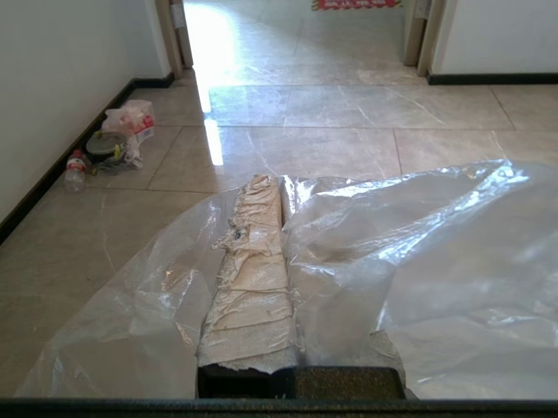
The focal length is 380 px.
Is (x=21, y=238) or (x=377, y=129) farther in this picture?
(x=377, y=129)

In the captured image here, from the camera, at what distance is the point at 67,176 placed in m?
1.21

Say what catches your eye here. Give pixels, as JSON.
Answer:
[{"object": "trash bag", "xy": [425, 261]}]

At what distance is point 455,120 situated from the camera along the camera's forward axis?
1450 mm

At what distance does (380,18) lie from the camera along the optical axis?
241.5 centimetres

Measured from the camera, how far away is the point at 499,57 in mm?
1583

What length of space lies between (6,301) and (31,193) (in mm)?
410

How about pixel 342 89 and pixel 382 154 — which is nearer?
pixel 382 154

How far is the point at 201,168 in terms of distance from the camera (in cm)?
128.4

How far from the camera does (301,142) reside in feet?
4.52

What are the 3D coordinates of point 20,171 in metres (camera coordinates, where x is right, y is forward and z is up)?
(-0.819, 1.118, 0.119)

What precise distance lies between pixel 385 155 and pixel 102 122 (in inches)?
45.01

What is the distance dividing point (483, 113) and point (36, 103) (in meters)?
1.59

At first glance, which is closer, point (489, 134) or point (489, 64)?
point (489, 134)

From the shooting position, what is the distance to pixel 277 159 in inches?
51.52

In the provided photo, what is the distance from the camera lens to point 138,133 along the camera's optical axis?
1380 millimetres

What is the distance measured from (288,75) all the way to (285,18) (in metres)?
0.95

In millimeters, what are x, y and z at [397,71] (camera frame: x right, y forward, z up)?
(540, 1790, 638)
